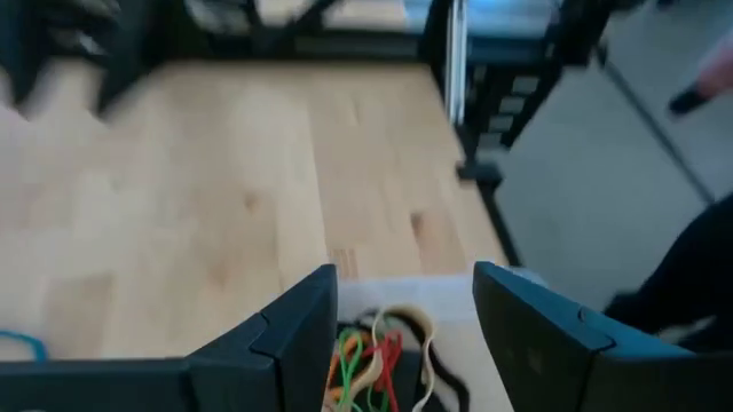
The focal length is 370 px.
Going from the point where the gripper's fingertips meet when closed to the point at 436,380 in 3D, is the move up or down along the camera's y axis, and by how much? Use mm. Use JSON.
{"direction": "down", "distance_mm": 116}

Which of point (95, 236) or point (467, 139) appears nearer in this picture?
point (95, 236)

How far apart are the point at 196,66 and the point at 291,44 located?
0.428 feet

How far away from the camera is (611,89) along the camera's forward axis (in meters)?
2.055

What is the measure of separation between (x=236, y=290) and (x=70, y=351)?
0.426ft

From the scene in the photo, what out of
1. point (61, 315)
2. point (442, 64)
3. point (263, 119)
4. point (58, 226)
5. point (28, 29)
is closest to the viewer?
point (28, 29)

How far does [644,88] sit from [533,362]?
8.731ft

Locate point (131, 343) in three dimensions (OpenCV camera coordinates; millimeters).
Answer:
(-194, 109, 298)

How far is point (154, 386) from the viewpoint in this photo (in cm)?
3.5

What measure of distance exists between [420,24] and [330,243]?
414 mm

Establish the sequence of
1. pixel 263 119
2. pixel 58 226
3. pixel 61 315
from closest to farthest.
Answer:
pixel 61 315 < pixel 58 226 < pixel 263 119

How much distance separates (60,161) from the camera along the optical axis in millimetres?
376

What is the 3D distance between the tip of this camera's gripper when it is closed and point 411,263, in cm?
27.1

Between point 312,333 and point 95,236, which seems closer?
point 312,333

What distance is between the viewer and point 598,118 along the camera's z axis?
1.888 meters

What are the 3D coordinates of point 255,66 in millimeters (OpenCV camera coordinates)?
(-154, -194, 501)

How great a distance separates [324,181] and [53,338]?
0.272 m

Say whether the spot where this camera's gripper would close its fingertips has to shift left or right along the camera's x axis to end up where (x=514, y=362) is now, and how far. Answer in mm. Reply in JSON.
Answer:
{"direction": "right", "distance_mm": 22}

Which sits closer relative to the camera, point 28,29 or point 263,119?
point 28,29

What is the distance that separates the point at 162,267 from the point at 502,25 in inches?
24.99

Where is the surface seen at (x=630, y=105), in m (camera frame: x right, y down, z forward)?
(1.421, -0.567, 1.999)

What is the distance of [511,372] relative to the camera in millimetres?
84

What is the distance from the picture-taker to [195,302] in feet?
1.060

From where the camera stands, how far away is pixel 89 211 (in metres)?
0.353

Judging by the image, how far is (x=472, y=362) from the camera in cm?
33.5

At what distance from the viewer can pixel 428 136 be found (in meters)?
0.480

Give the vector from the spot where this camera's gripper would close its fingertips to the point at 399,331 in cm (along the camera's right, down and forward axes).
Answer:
(1.4, 8.1, 19.5)
